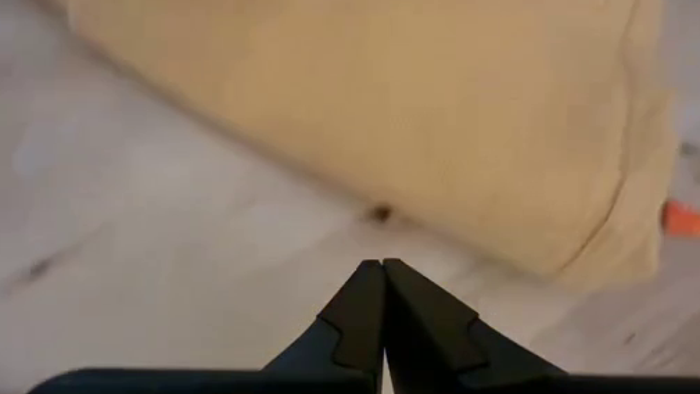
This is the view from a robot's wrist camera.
Query: What's the camera's distance to the point at (460, 265)? (in centimetres) Tell me briefly.
Result: It's roughly 20.8 centimeters from the lens.
Query: Depth of the point at (649, 10) minus depth of the point at (85, 311)? (in centimetres) Tell me briefly.
Result: That's about 10.8 centimeters.
Query: Taking the point at (114, 230) as the closer one, how much farther is the point at (627, 72)? (in centimetres) Tell me briefly.
Result: Roughly 9.0 centimeters farther from the camera.
Query: How far into the scene is the point at (22, 315), counting from the camera? (in centimetres) Tell me briefly.
Result: I'd estimate 14.8 centimeters.
Query: Is it more than 12 centimeters from the camera to the point at (2, 11)?
Result: yes
Query: Estimate the true distance between the point at (2, 11) and the point at (85, 311). (in centimetres) Tell me briefly.
Result: roughly 11.3 centimeters
Query: Checking: how far is the point at (649, 10) from the point at (627, 72)? (in centimetres) Tell me briefly.
Result: Estimated: 4.4 centimeters.
